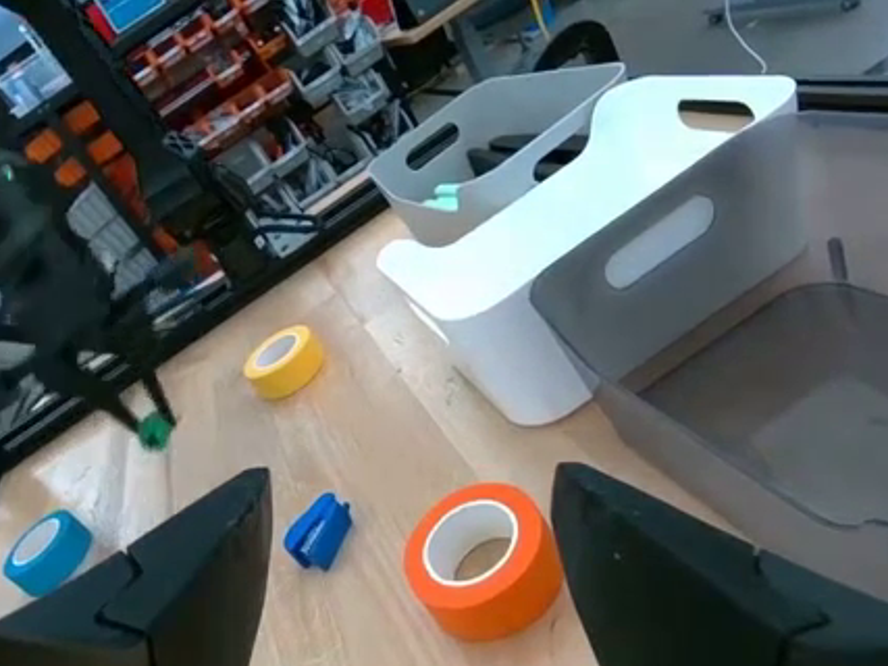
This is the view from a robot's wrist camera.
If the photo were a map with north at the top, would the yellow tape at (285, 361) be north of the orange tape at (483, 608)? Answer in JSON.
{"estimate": "yes"}
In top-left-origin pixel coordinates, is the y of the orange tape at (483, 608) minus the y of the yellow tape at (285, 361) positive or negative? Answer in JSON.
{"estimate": "positive"}
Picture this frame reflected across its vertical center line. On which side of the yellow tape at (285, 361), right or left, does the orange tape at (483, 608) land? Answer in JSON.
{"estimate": "left"}
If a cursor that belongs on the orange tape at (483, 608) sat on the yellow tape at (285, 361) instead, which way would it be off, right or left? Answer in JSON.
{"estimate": "left"}
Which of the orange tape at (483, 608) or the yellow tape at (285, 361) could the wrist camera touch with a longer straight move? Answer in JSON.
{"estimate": "the yellow tape"}
